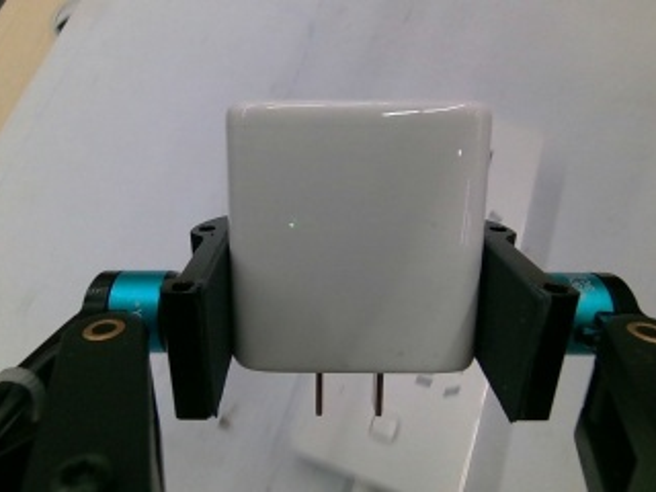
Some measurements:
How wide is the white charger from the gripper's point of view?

Around 1.9 in

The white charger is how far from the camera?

Around 3.2 in

